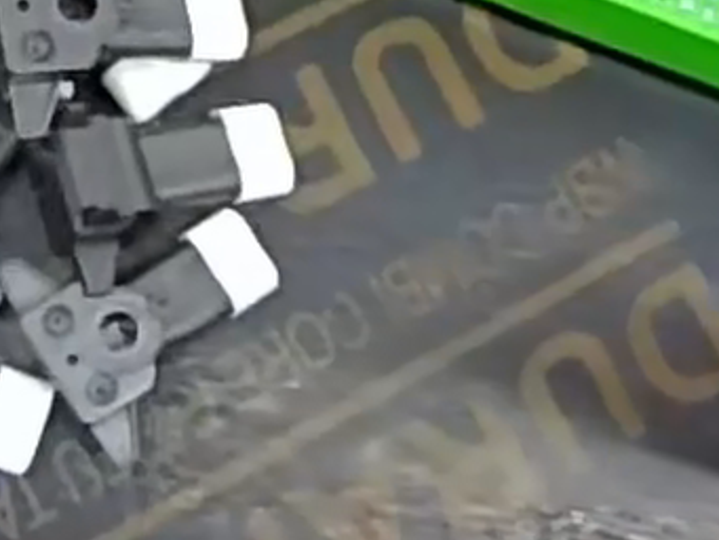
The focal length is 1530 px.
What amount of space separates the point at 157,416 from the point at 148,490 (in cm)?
2.0

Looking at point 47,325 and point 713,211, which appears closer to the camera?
point 47,325

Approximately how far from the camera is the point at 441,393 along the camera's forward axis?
424 mm

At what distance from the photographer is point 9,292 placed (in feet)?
1.26

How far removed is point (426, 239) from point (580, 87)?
6.2 cm

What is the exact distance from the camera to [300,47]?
42.3cm

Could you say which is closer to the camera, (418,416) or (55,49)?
(55,49)

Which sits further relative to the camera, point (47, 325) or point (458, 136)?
point (458, 136)

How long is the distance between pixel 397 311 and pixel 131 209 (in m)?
0.08

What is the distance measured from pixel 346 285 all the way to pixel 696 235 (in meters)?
0.10

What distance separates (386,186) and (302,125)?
0.03 meters

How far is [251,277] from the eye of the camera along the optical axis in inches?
15.86

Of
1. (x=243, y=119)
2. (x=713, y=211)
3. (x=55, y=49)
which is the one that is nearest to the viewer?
(x=55, y=49)

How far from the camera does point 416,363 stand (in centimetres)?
42.3

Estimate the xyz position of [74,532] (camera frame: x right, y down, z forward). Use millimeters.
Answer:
(-75, 69, 397)

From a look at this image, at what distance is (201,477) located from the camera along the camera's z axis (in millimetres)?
406

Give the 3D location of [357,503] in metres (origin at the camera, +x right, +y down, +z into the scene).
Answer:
(-0.001, 0.063, 0.416)

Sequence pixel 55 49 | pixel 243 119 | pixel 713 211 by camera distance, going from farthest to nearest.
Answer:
pixel 713 211, pixel 243 119, pixel 55 49

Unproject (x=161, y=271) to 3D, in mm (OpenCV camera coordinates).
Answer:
(-52, 0, 401)

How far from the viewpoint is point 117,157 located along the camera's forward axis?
0.39 meters

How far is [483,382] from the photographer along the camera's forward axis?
0.43m

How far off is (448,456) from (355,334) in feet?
0.14

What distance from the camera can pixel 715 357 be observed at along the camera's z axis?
442mm
